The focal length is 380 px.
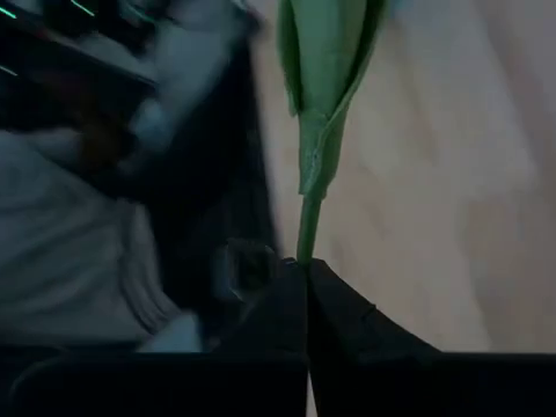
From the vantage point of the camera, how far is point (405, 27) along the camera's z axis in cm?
25.0

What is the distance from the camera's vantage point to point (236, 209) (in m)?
0.35

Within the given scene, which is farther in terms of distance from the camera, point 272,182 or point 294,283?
point 272,182

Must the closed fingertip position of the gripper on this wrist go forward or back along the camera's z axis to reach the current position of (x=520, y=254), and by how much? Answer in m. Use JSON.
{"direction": "forward", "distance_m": 0.081}

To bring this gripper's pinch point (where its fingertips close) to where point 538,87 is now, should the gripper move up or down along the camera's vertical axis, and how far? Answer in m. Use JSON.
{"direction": "up", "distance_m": 0.080}

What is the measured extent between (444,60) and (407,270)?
130 millimetres

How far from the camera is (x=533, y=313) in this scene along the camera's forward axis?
0.18 meters

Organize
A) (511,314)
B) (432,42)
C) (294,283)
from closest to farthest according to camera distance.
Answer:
(294,283) < (511,314) < (432,42)

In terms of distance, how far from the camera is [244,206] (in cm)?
34.5

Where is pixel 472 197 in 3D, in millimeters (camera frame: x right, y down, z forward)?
(107, -6, 210)

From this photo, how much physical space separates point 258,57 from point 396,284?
250 mm

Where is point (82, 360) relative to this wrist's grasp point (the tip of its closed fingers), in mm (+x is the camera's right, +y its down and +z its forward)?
(-25, -5, -76)

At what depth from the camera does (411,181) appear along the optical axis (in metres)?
0.24

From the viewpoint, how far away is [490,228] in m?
0.20

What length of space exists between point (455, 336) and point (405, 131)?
0.13 m

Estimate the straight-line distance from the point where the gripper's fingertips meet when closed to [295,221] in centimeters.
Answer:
19.7

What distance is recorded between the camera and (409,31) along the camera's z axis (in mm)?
248

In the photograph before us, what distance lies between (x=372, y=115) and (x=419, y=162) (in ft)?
0.17

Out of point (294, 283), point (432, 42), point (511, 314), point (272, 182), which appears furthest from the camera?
point (272, 182)

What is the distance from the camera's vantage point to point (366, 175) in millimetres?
261

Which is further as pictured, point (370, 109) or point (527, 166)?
point (370, 109)

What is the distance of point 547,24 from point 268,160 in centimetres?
21.3

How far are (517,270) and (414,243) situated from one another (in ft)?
0.18

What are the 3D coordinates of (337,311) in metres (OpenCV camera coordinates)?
(0.011, 0.020, 0.072)

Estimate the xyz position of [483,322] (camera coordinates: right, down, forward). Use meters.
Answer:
(0.108, 0.060, 0.199)

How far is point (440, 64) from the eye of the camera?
230 mm

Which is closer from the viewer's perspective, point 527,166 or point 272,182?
point 527,166
